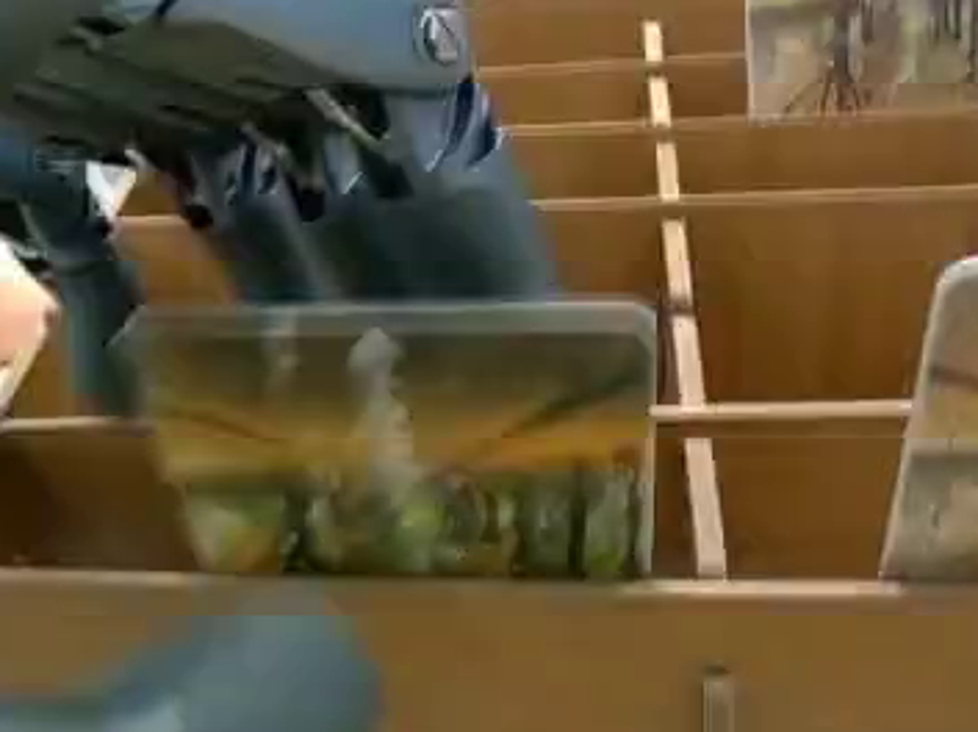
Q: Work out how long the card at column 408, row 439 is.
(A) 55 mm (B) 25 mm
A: A
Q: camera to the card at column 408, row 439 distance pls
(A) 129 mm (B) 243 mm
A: A
